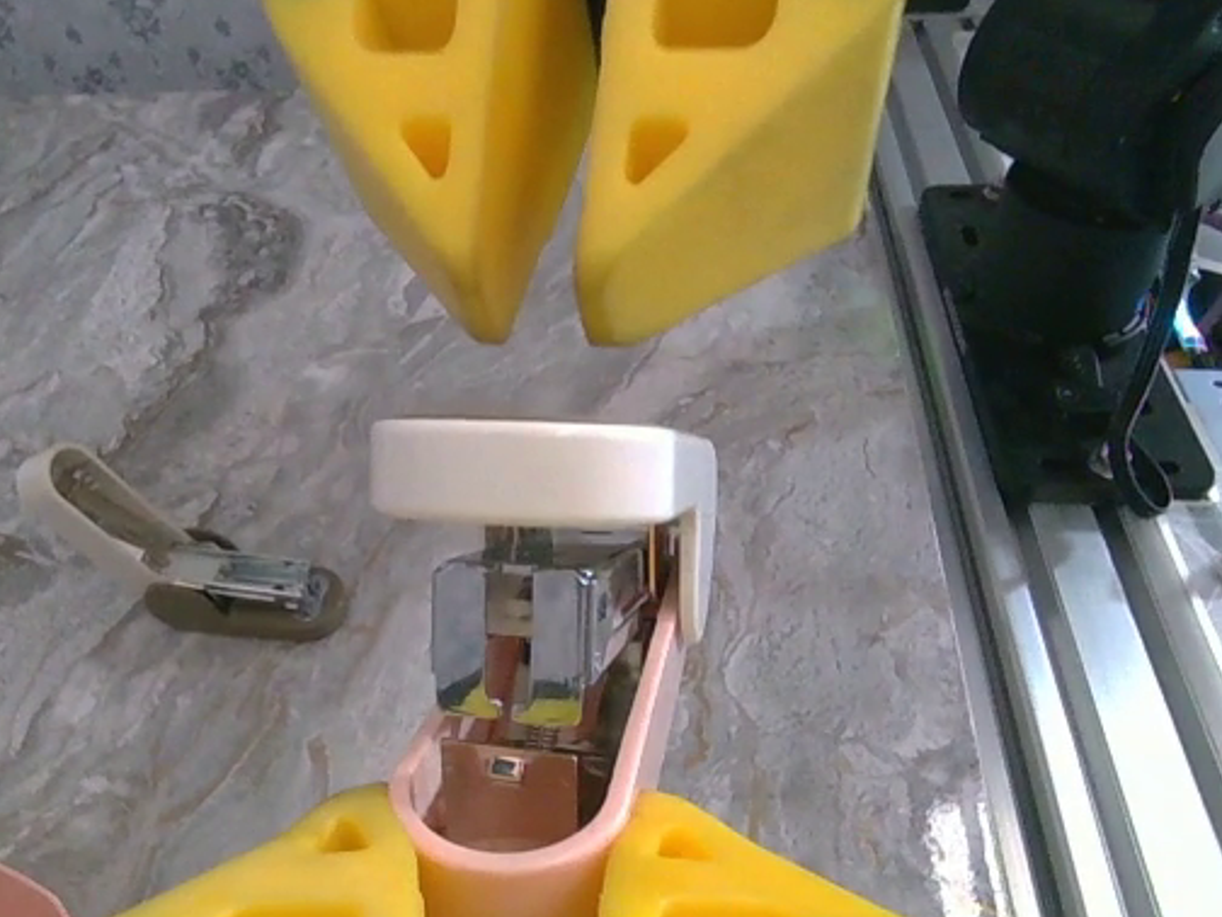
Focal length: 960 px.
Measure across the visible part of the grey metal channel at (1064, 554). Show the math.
Actual span ≈ 7.7 cm
Endpoints: (952, 576), (1169, 535)
Span in pixels = √((1169 - 952)² + (576 - 535)²) = 221 px
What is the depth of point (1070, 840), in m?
0.259
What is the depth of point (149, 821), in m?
0.288
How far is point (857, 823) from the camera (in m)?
0.268
